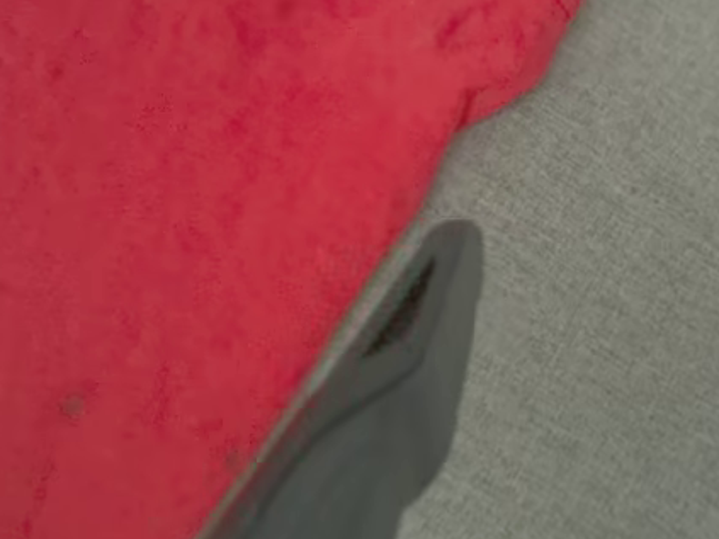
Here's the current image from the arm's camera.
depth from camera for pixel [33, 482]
approximately 23 cm
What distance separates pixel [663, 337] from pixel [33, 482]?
approximately 16 cm
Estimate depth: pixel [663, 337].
approximately 21 cm
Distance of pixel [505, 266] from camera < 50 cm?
yep
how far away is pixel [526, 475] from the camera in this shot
approximately 22 cm
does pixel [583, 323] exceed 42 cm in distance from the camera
nope
